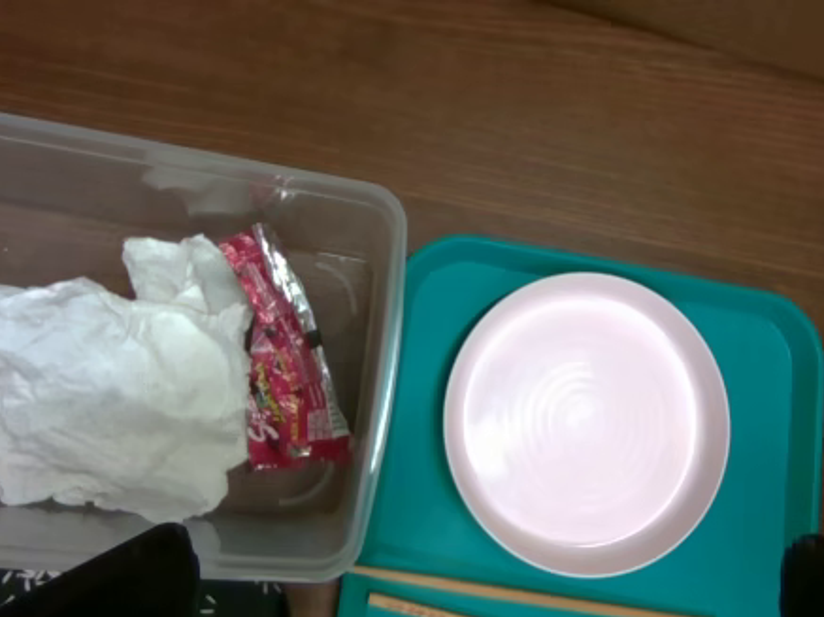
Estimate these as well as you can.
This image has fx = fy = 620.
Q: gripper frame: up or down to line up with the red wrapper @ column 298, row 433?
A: For pointing at the red wrapper @ column 298, row 433, the required vertical shift in the end effector's frame is down.
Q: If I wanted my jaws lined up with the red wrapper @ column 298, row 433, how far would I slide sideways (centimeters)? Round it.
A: 11 centimeters to the left to line up with the red wrapper.
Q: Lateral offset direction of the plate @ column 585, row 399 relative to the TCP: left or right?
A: Should be right.
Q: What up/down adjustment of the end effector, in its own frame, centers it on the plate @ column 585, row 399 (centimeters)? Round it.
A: For the arm to point straight at the plate @ column 585, row 399, its up/down shift in gripper coordinates is 14 centimeters down.
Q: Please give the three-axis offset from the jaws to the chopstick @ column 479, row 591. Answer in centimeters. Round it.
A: Move 1 centimeter to the left, 23 centimeters down and 19 centimeters forward.
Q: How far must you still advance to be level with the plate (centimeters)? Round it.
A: I'd say 27 centimeters.
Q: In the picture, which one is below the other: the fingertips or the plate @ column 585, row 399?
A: The fingertips appear below the plate @ column 585, row 399 in the picture.
